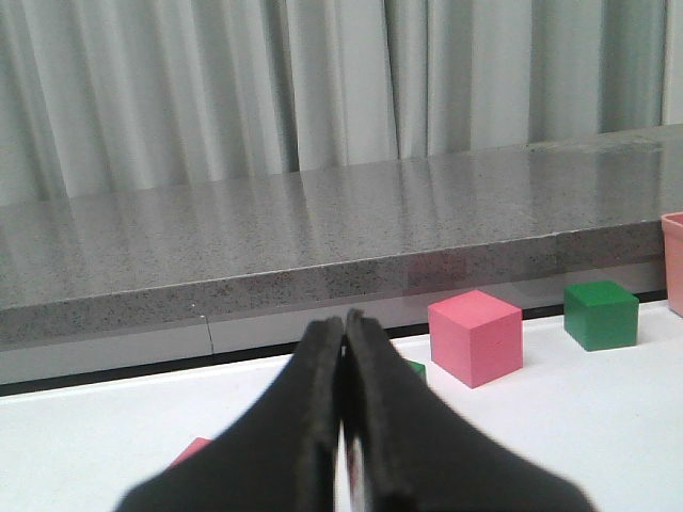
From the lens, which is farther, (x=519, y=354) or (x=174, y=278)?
(x=174, y=278)

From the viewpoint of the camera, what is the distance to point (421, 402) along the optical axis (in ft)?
0.25

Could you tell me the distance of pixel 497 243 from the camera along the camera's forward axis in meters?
0.53

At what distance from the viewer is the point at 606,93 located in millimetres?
1143

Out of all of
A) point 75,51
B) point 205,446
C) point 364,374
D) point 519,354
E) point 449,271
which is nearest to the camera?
point 205,446

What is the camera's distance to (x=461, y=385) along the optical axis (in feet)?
1.54

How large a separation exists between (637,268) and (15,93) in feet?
3.57

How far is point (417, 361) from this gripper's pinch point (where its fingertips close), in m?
0.42

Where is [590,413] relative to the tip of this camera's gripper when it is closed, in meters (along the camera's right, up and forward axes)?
(0.195, -0.107, 0.299)

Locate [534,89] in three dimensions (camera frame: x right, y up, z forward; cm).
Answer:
(40.4, 30.7, 111.5)

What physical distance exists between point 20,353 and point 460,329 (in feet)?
1.40

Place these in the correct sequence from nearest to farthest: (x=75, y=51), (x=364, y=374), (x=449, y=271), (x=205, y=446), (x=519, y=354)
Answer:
(x=205, y=446)
(x=364, y=374)
(x=519, y=354)
(x=449, y=271)
(x=75, y=51)

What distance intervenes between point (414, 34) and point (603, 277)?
2.188 feet

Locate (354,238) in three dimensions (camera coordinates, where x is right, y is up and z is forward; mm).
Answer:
(14, -4, 593)

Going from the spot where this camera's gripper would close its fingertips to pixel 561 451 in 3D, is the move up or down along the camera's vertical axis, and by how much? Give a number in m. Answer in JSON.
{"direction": "down", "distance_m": 0.123}

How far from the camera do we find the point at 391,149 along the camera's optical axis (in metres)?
1.10

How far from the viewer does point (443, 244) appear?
1.769ft

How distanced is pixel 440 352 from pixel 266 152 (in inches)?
27.59

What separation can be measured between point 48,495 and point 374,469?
1.434 feet

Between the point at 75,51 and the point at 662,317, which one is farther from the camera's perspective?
the point at 75,51

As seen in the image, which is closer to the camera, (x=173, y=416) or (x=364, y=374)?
(x=364, y=374)

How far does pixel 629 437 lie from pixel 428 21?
868 millimetres

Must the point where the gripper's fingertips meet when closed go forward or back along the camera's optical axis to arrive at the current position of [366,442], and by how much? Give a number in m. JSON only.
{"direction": "back", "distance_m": 0.039}

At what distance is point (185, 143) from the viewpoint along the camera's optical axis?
3.542ft

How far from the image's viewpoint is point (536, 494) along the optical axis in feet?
0.17

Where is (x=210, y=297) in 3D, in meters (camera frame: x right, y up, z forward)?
(-0.131, -0.062, 0.525)

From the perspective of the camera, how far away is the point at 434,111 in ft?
3.58
